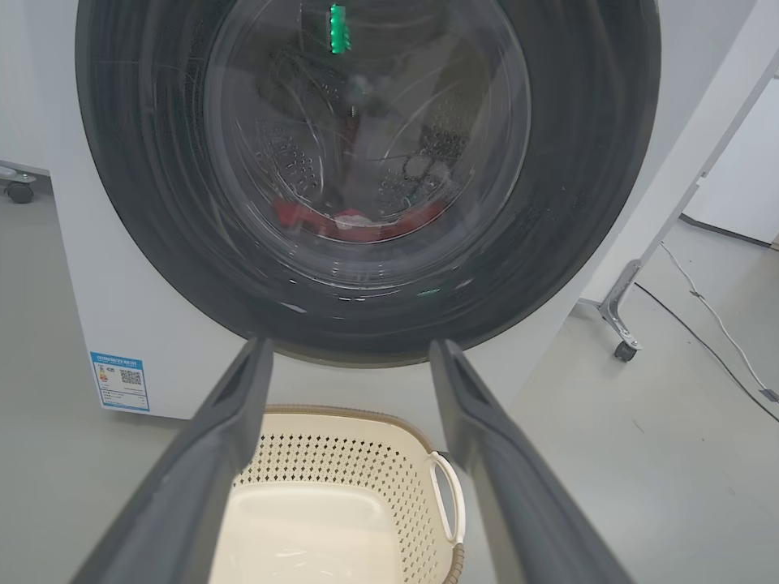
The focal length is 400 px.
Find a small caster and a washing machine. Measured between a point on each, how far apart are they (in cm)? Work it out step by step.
Small caster: at (21, 193), depth ≈ 91.0 cm
Washing machine: at (306, 104), depth ≈ 37.4 cm
Gap across the image ≈ 73.6 cm
Depth gap = 91.0 − 37.4 = 53.6 cm
Straight-line distance = √(gap across the image² + depth gap²) = √(73.6² + 53.6²) = 91.0 cm
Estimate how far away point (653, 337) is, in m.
1.17
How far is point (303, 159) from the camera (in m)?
0.41
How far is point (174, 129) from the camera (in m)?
0.34
